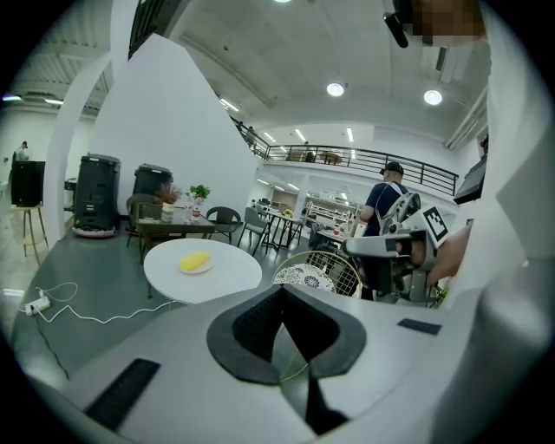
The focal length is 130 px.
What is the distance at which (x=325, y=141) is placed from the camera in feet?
17.17

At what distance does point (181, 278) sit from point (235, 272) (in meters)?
0.21

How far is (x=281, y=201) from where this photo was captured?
569.3 cm

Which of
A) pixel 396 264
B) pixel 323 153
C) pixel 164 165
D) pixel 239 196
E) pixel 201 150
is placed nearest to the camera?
pixel 396 264

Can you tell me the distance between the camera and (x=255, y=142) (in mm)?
5506

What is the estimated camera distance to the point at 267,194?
6.12m

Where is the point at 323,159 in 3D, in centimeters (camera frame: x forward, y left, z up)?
(491.4, -180.1, 250.3)

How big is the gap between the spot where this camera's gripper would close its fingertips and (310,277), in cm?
83.6

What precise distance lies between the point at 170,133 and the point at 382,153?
5995 mm

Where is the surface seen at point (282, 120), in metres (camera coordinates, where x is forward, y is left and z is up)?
(5.115, -0.114, 4.579)

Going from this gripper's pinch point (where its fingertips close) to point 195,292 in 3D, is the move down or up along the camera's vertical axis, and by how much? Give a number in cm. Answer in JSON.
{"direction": "down", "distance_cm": 16.4}

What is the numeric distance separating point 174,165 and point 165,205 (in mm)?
1876

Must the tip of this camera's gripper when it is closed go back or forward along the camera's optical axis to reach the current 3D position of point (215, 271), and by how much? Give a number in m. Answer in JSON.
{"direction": "forward", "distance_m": 0.365}

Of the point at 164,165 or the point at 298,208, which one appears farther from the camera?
the point at 298,208

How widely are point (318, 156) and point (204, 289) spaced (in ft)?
19.24

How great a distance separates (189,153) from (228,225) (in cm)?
185.1

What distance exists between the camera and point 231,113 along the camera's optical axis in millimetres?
5841

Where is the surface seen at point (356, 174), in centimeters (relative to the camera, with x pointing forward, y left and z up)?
(380.8, -253.0, 152.8)

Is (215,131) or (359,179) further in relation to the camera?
(359,179)

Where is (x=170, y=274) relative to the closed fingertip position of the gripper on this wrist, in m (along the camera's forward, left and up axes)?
(0.240, 0.379, -0.128)

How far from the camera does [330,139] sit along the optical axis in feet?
16.62

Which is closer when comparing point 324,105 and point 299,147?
point 324,105

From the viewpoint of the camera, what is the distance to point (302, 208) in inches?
196.11

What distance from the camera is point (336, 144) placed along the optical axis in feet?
16.69

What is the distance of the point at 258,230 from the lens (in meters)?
2.25

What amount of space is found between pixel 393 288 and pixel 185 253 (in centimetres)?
72.4

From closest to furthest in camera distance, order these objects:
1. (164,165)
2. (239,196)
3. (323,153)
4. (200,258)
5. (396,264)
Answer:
(396,264)
(200,258)
(164,165)
(239,196)
(323,153)
